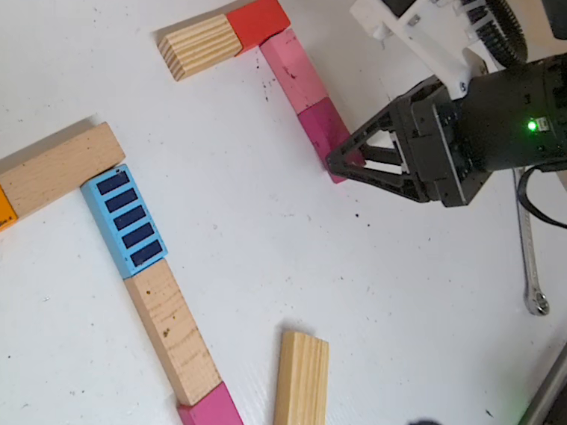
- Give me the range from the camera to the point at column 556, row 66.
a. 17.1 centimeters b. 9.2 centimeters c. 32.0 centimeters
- c.
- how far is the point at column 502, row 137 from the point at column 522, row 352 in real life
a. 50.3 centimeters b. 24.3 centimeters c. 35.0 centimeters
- b.
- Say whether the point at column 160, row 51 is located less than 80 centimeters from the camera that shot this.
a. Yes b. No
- a.
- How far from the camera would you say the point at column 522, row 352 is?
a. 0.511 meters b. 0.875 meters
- a.
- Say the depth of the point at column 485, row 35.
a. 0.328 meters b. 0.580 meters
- a.
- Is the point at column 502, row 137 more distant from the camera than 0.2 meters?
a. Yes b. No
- a.
